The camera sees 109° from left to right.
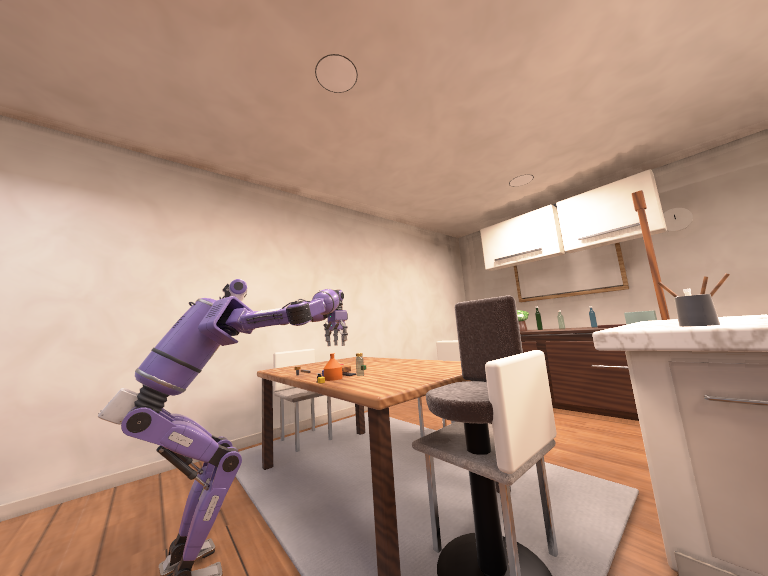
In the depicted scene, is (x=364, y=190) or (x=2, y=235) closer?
(x=2, y=235)

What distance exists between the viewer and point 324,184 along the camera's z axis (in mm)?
3336

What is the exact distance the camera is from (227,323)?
4.072ft

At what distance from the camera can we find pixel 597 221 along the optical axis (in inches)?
132.95

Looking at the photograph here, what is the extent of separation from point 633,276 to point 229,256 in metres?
5.009

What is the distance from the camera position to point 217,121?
2.265m

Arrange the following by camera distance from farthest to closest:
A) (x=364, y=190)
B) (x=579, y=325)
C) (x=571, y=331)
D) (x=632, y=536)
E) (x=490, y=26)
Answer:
1. (x=579, y=325)
2. (x=364, y=190)
3. (x=571, y=331)
4. (x=490, y=26)
5. (x=632, y=536)

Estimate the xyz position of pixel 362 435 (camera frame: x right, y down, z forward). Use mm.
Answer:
(-206, 1410, 2625)

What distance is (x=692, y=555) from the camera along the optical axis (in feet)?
3.350

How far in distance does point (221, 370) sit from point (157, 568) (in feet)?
5.271

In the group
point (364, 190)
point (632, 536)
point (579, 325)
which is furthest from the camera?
point (579, 325)

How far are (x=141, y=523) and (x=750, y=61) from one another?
17.076 feet

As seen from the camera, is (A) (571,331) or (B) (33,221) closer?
(B) (33,221)

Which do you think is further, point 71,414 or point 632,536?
point 71,414

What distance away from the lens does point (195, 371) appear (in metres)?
1.289

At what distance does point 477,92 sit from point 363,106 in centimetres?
90.9

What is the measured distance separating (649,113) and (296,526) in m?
4.230

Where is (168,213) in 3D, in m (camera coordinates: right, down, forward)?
(-2.059, -0.712, 2.623)

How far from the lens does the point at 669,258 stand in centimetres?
340.0

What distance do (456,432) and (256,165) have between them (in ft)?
9.930

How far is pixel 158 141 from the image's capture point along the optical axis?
243.7cm

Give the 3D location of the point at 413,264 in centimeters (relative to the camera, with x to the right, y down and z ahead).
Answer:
(51.0, -40.6, 474.7)

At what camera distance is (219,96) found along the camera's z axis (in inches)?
80.13
